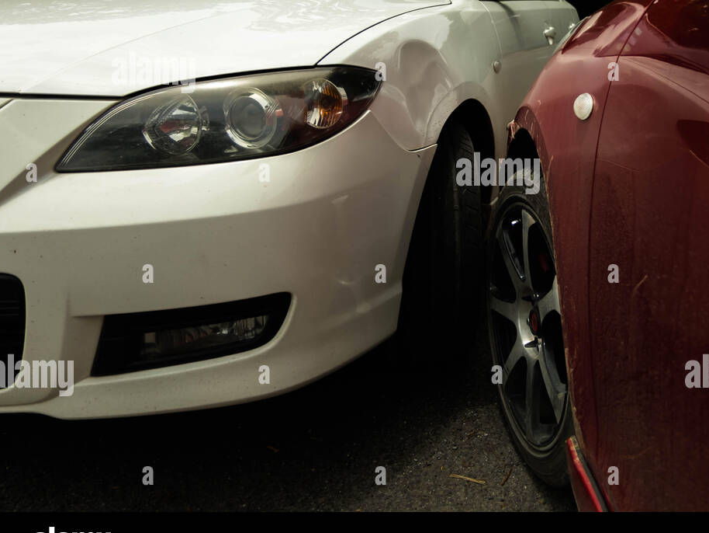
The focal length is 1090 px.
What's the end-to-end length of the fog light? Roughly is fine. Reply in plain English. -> Probably 0.4 meters.
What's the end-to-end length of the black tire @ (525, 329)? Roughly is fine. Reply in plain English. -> Probably 0.6 meters.
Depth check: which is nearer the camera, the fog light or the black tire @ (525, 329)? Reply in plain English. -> The fog light is in front.
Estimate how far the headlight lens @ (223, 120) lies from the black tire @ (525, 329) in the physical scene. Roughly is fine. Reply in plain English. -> It's about 0.8 meters.
